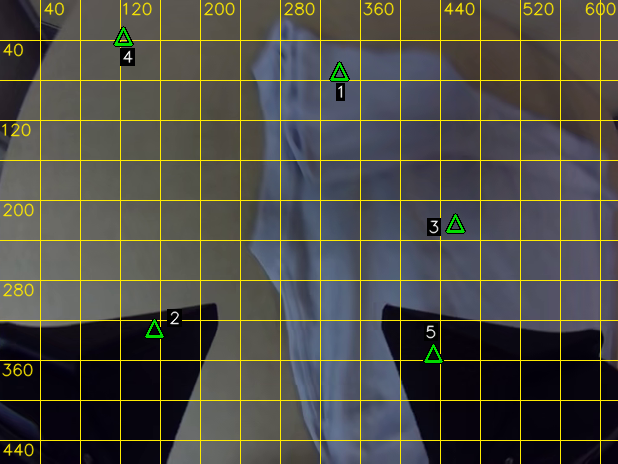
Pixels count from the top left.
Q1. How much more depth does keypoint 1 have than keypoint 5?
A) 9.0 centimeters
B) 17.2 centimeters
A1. B)

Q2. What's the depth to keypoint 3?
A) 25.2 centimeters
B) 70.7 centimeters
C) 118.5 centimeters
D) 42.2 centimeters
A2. A)

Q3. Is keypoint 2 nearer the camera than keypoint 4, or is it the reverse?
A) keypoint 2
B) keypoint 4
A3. A)

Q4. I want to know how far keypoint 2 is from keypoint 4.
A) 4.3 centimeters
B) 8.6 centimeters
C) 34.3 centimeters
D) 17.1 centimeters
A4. C)

